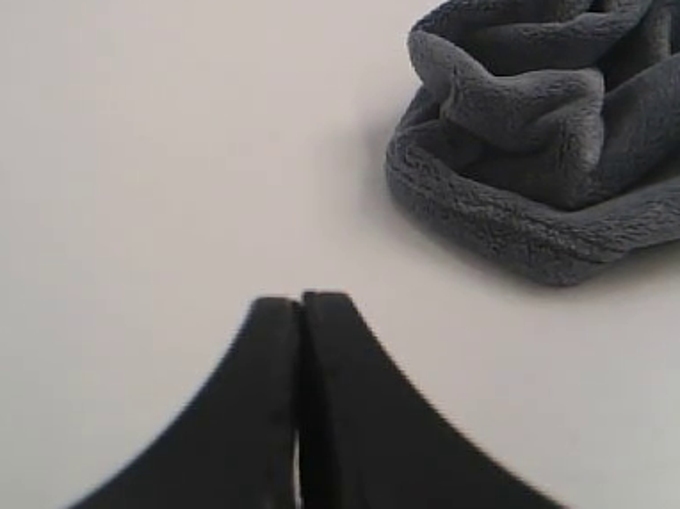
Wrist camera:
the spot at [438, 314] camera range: 378 millimetres
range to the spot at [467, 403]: 343 millimetres
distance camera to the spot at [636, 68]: 432 millimetres
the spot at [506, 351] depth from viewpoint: 362 millimetres
